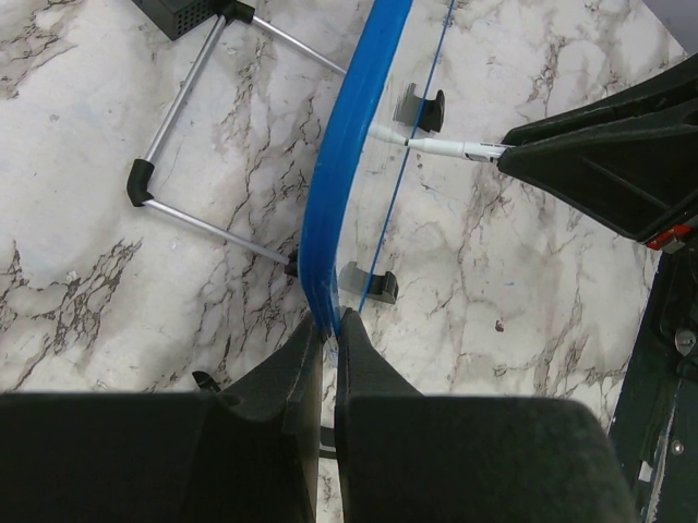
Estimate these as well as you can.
Does the surface at x=661, y=187 or the surface at x=155, y=111 sit farther from the camera? -> the surface at x=155, y=111
